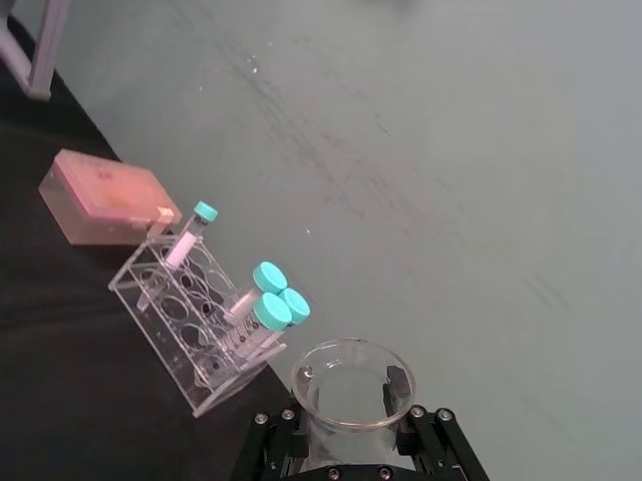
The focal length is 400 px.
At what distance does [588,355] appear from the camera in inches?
23.50

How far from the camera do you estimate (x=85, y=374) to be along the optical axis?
1.018 feet

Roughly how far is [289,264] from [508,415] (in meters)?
0.464

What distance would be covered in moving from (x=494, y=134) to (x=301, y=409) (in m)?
0.623

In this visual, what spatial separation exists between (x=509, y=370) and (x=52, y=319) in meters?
0.633

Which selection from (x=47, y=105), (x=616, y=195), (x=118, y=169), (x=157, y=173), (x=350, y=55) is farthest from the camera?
(x=157, y=173)

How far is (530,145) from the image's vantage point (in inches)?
24.33

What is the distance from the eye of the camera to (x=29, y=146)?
0.451 m

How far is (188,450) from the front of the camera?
1.076 feet

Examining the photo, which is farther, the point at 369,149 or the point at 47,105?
the point at 369,149

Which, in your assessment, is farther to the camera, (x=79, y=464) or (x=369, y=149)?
(x=369, y=149)

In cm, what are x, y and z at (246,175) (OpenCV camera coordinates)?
(-15.4, -13.6, 82.1)

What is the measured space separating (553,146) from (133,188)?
0.599m

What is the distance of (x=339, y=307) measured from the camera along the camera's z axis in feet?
2.456

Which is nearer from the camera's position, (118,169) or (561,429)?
(118,169)

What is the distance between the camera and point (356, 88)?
725mm

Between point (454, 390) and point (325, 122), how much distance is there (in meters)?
0.535

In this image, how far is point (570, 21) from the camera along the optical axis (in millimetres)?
592

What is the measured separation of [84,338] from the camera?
0.331m

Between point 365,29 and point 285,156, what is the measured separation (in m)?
0.275

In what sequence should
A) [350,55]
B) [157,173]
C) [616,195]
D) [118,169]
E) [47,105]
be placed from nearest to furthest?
[118,169]
[47,105]
[616,195]
[350,55]
[157,173]

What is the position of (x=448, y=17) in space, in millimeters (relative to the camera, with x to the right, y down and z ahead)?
(216, -377, 659)

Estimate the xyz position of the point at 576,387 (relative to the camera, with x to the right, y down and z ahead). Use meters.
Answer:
(0.395, 0.226, 0.604)
